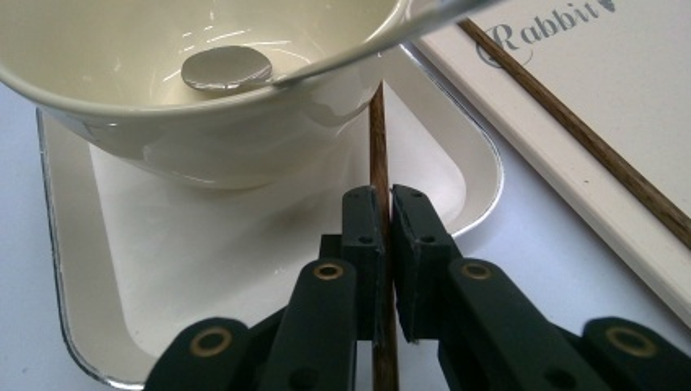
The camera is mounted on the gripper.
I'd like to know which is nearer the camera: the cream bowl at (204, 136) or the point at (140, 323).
The cream bowl at (204, 136)

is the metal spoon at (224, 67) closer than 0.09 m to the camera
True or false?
False

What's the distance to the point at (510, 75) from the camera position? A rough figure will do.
0.17 m

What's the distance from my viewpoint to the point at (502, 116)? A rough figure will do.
0.16 m

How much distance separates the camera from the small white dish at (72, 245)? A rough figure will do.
0.11 m

